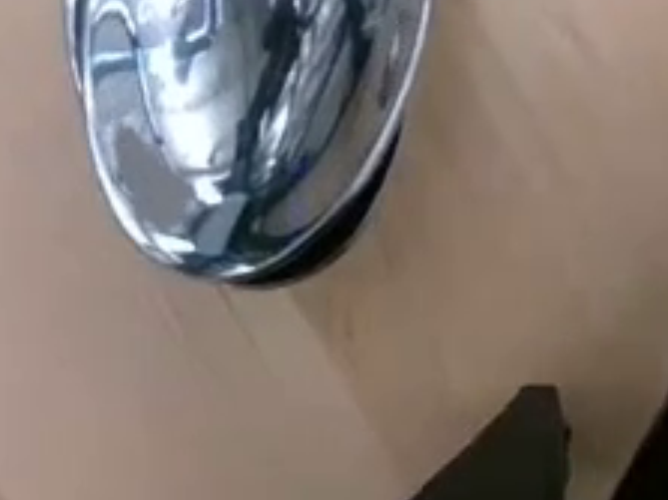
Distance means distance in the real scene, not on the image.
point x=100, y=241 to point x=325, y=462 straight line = 1.3 in
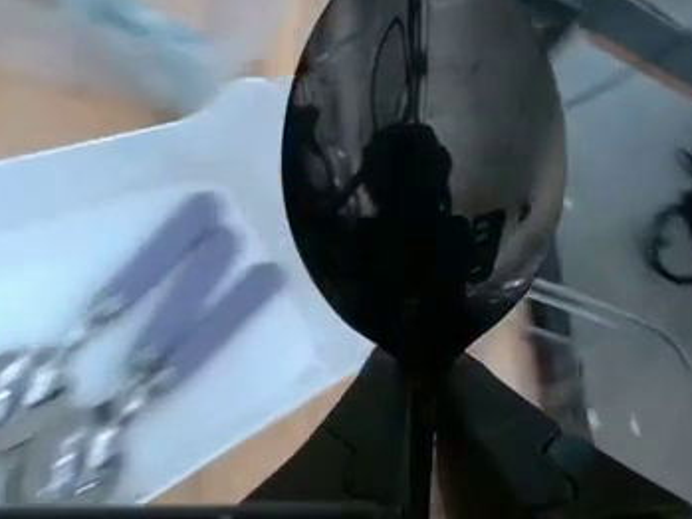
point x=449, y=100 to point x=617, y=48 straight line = 114.9 in
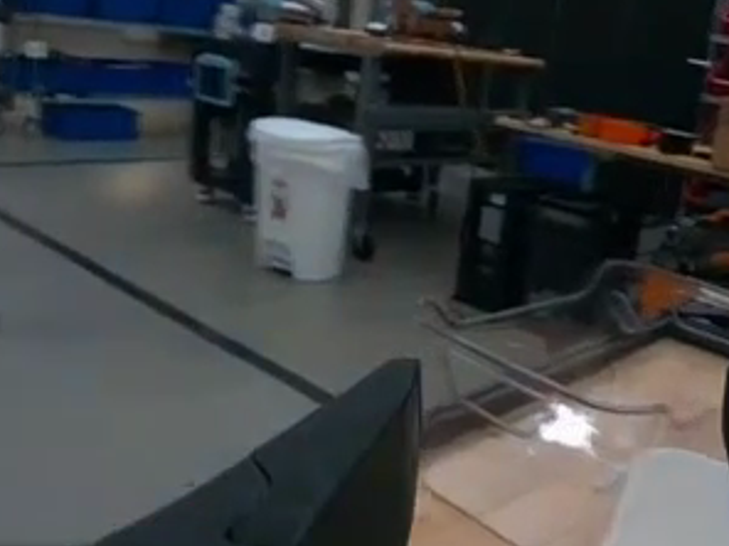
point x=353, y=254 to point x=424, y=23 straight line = 64.5 in
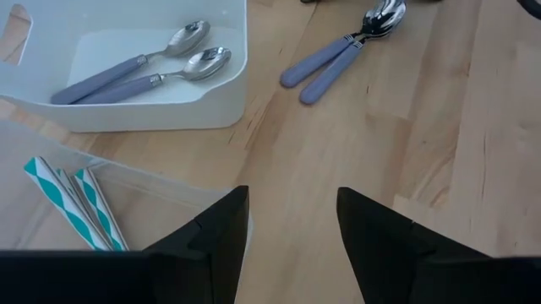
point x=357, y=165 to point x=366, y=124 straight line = 1.7 in
